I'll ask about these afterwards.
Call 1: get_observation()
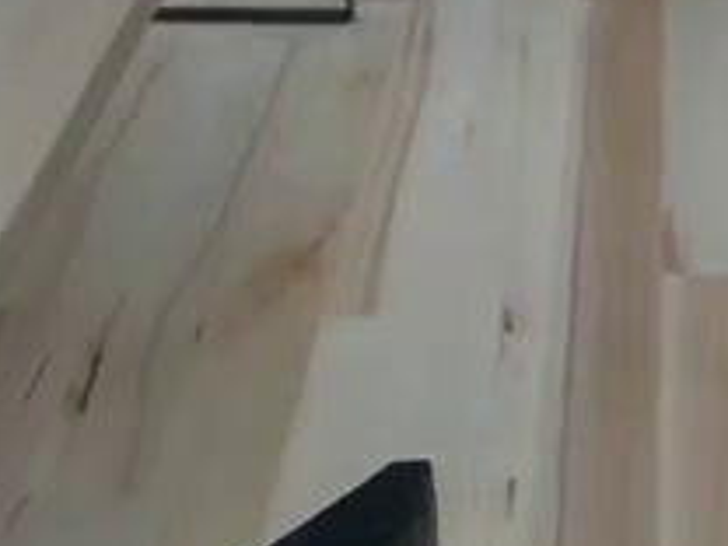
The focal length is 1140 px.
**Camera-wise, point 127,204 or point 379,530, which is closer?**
Point 379,530

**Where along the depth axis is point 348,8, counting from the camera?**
59.6 centimeters

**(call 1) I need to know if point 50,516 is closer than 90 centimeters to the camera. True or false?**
True

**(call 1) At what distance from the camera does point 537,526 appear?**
37.0 centimeters

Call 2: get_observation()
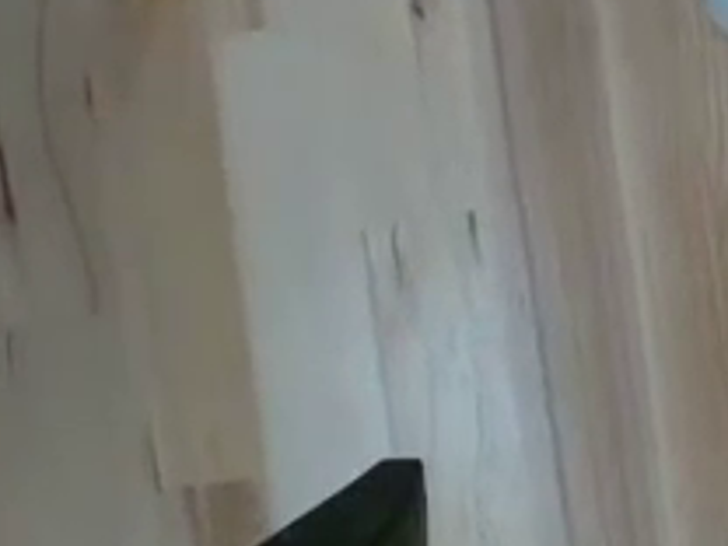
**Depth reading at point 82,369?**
41.2 centimeters

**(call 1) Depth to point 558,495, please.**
37.7 centimeters

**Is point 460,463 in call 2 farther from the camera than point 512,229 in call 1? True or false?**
False

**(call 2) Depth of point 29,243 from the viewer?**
41.8 centimeters

